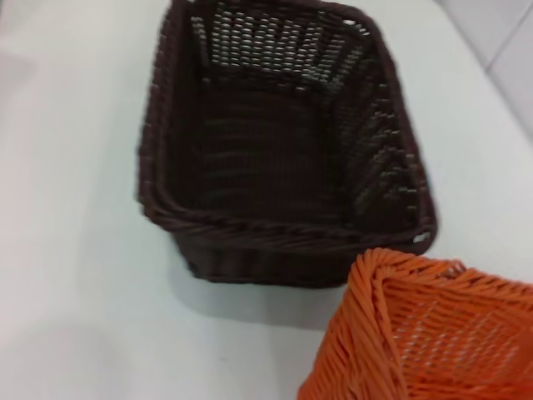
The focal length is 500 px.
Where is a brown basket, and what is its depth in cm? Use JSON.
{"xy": [281, 168], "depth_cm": 46.3}
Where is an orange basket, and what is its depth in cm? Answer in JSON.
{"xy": [425, 328], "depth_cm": 32.1}
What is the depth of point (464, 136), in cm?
58.4
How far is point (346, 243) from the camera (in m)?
0.308
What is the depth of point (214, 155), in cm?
45.1
